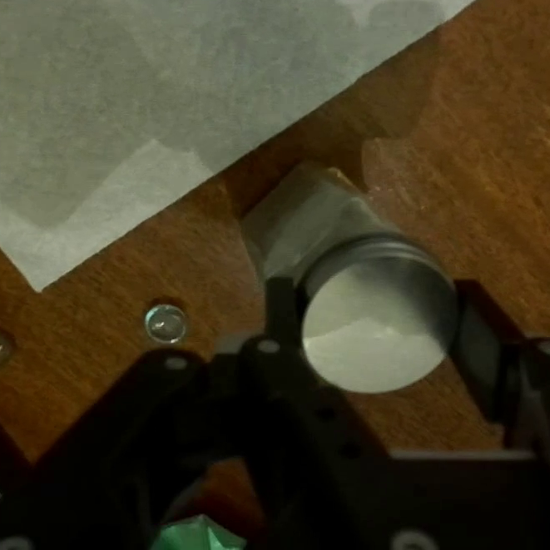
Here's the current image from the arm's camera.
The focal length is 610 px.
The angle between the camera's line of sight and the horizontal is 69°.
